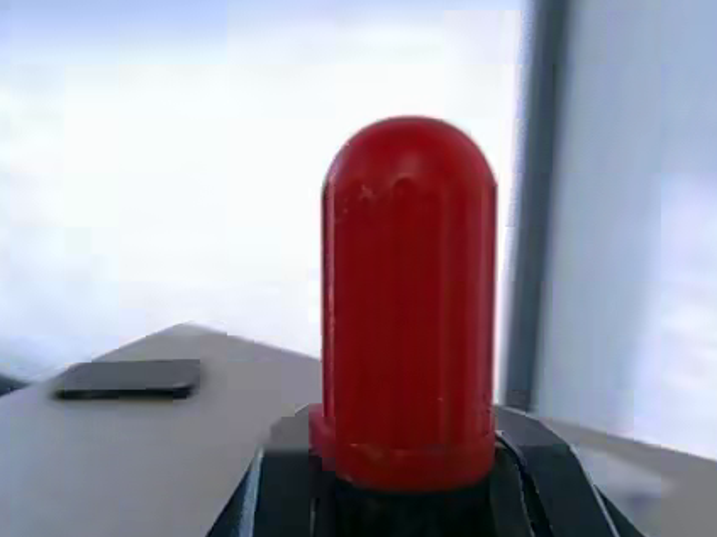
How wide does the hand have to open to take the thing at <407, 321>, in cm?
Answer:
2 cm.
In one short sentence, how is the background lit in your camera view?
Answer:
The background is very bright and looks overexposed.
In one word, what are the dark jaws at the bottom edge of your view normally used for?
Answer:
Gripping
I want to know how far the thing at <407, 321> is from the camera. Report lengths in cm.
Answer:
6 cm.
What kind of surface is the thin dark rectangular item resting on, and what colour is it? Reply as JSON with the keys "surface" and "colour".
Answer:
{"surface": "tabletop", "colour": "grey"}
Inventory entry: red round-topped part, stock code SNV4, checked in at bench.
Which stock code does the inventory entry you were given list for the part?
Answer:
Stock code SNV4
